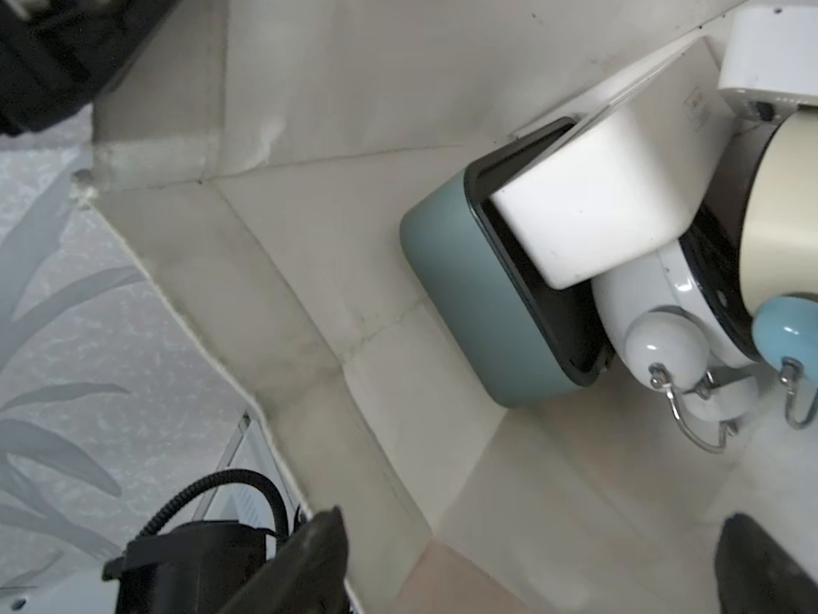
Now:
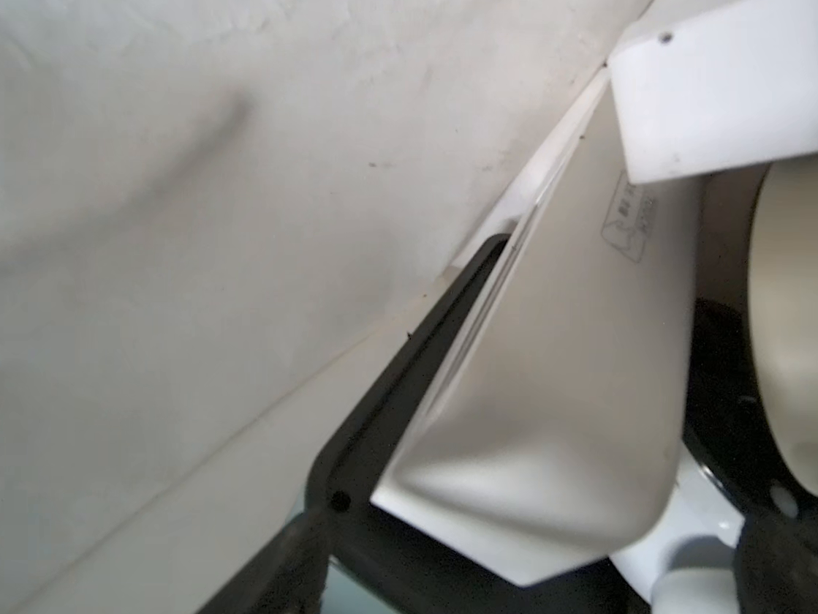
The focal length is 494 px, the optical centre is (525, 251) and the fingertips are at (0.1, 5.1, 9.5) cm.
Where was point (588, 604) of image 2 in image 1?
[582, 334]
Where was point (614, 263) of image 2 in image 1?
[681, 125]
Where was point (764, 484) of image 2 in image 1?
[714, 288]
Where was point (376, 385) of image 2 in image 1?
[494, 153]
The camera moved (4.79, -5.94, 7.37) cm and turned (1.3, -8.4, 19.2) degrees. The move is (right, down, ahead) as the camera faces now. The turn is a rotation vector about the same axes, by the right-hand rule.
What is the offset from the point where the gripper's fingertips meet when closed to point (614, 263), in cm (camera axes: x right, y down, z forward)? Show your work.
Match in image 1: (681, 125)
Lens distortion: small, but non-square pixels can throw off triangulation
Depth ≈ 9.8 cm
Right of the camera = (x - centre x) * depth / focal length = (614 - 525) * 9.8 / 494 = 1.8 cm
Down from the camera = (y - centre y) * depth / focal length = (263 - 251) * 9.8 / 494 = 0.2 cm
From the fingertips = (right, down, depth) - fingertips = (1.8, 0.2, 9.8) - (0.1, 5.1, 9.5) = (1.7, -4.9, 0.3) cm
Between the fingers? no
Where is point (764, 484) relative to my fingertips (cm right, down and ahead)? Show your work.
Match in image 1: (714, 288)
Lens distortion: small
With the camera's turn undone = (714, 288) rotated by (-1.3, 8.4, -19.2) degrees = (805, 221)
Disparity in y = 221 - 484 = -263 px
Pixels from centre = 221 - 251 = -30 px
Depth = (focal length * move down - pixels from centre * move ahead) / disparity = (494 * (-5.94) - (-30) * 7.37) / (-263) = (-2934.36 - (-221.1)) / (-263) = -2713.26 / (-263) = 10.3 cm
Right of the camera ≈ 5.0 cm
Down from the camera ≈ 4.5 cm
From the fingertips = (right, down, depth) - fingertips = (5.0, 4.5, 10.3) - (0.1, 5.1, 9.5) = (4.9, -0.6, 0.8) cm
Between the fingers? maybe
